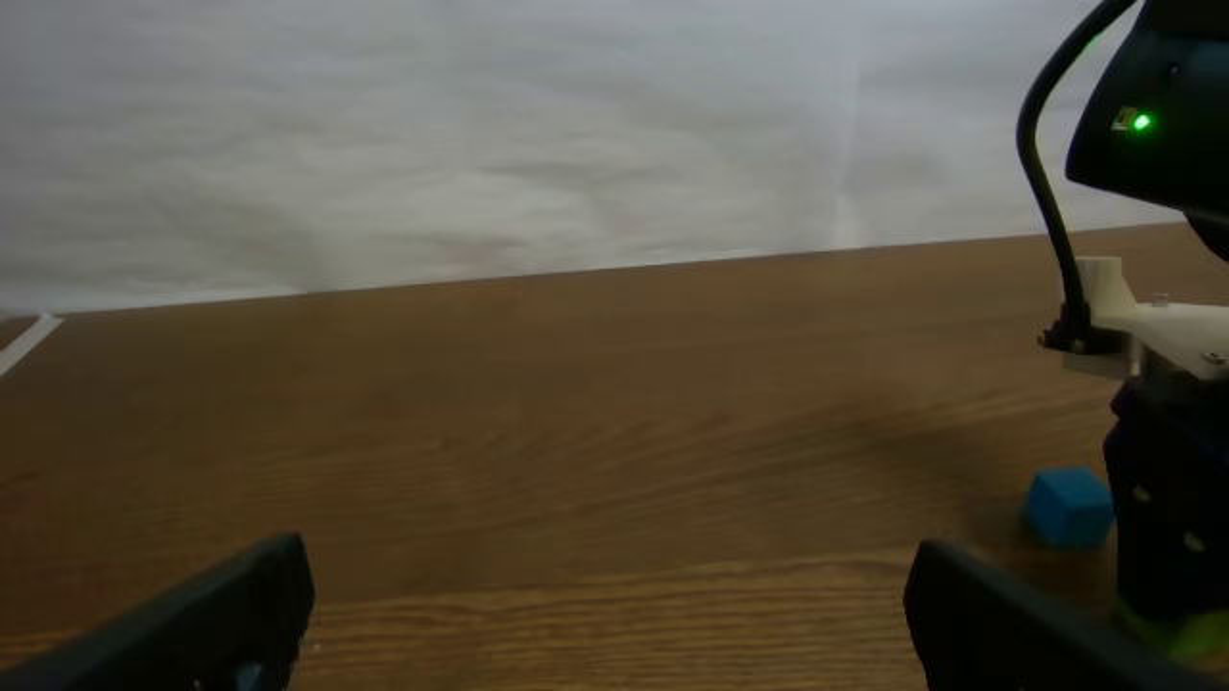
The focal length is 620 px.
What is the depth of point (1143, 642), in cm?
25.5
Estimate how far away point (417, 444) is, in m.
0.403
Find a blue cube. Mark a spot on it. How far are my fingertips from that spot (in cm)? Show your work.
Where the fingertips would meet: pixel (602, 577), depth ≈ 9.6 cm
Blue cube: pixel (1068, 492), depth ≈ 30.0 cm
Ahead = object depth - fingertip depth = 30.0 - 9.6 = 20.4 cm
Right of the fingertips ≈ 22.8 cm
Down from the fingertips ≈ 3.5 cm
Straight-line distance = √(ahead² + right² + down²) = √(20.4² + 22.8² + 3.5²) = 30.8 cm
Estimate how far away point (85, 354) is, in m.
0.527
